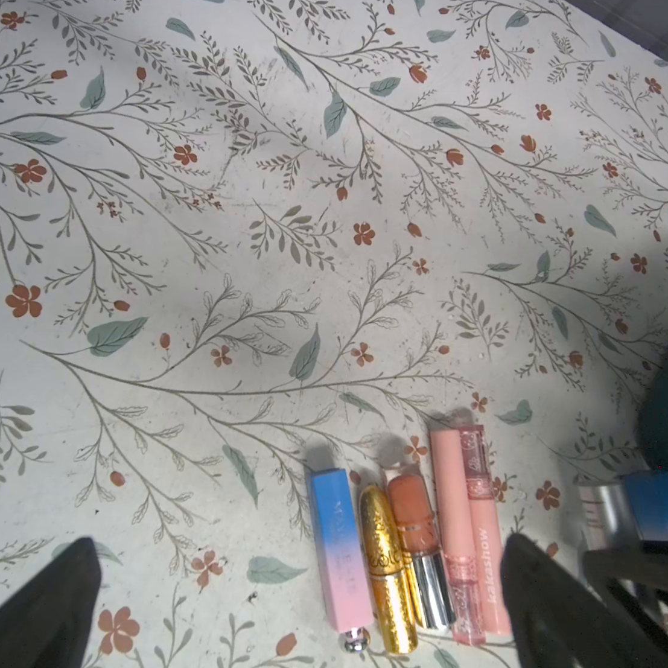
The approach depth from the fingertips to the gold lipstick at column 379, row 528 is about 8.4 centimetres.
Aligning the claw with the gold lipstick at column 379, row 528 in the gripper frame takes 4.4 centimetres right and 9.8 centimetres down.
